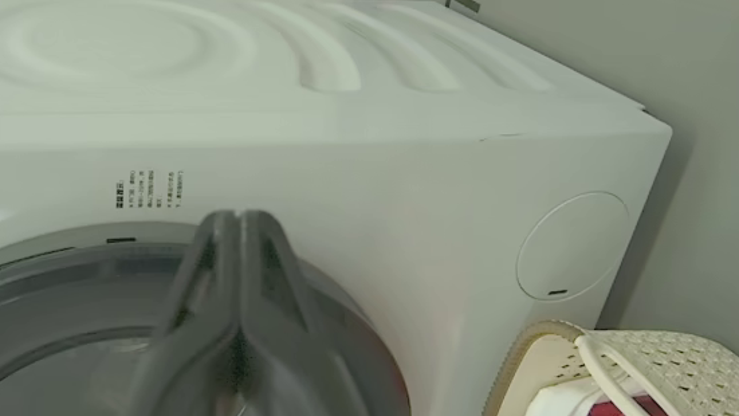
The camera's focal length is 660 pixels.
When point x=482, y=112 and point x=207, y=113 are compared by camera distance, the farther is point x=482, y=112.
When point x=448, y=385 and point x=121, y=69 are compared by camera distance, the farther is point x=448, y=385.
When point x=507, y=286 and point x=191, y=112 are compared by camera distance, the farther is point x=507, y=286.
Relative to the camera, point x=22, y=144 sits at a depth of 26.9 cm.
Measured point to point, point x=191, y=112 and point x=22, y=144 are 8.7 cm apart.
